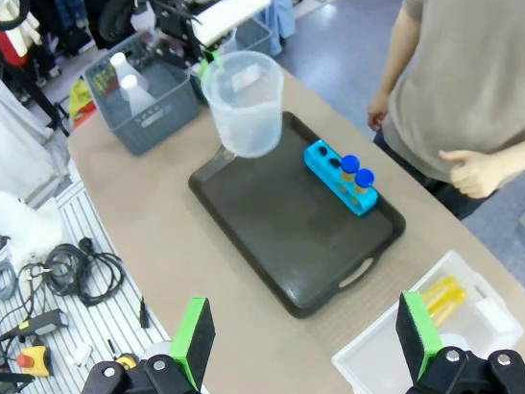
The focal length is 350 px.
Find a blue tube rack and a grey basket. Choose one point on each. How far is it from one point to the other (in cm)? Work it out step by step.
Blue tube rack: pixel (322, 159), depth ≈ 68.6 cm
Grey basket: pixel (140, 132), depth ≈ 73.4 cm
Gap across the image ≈ 41.6 cm
Depth gap = 73.4 - 68.6 = 4.8 cm
Straight-line distance = sqrt(gap across the image^2 + depth gap^2) = sqrt(41.6^2 + 4.8^2) = 41.9 cm
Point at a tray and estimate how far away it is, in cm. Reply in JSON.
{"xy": [309, 247], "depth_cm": 67.2}
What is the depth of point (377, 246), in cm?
66.5
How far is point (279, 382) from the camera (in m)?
0.571
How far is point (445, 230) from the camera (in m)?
0.672
